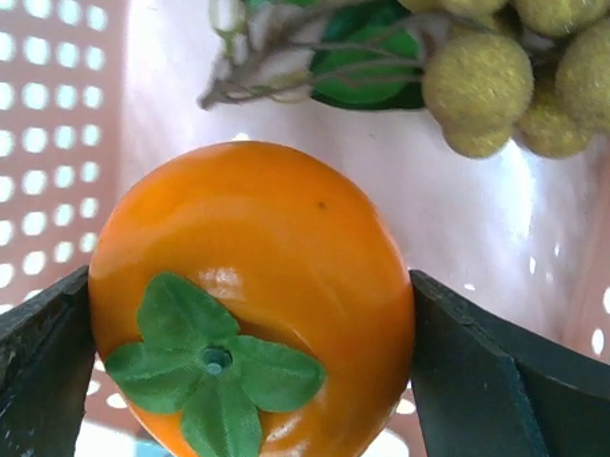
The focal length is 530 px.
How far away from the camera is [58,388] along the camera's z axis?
0.109 m

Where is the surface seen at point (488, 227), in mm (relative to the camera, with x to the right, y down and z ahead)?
(69, 0, 204)

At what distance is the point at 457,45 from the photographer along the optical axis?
13.9 centimetres

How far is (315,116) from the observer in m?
0.209

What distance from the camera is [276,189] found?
0.108 meters

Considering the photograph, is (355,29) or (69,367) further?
(355,29)

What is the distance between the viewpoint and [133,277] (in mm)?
107

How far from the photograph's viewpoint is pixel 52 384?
10.5cm

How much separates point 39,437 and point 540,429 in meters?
0.088

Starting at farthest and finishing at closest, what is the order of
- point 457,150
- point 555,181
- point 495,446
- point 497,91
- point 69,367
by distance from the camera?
point 555,181 → point 457,150 → point 497,91 → point 69,367 → point 495,446

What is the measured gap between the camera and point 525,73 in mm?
136

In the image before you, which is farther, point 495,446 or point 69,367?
point 69,367

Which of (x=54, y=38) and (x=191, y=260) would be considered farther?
(x=54, y=38)

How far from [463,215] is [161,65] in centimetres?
13.7

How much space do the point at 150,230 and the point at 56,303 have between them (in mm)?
27

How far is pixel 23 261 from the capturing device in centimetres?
19.2

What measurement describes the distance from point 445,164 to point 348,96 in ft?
0.148

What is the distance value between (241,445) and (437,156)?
0.443 feet

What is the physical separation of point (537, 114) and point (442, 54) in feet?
0.112

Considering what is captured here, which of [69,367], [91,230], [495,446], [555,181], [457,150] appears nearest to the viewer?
[495,446]

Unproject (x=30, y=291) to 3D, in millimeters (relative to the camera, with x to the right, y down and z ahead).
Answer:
(-106, 24, 198)

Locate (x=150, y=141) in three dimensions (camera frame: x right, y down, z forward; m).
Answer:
(-0.068, -0.038, 0.227)

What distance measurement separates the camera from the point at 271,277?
102 millimetres
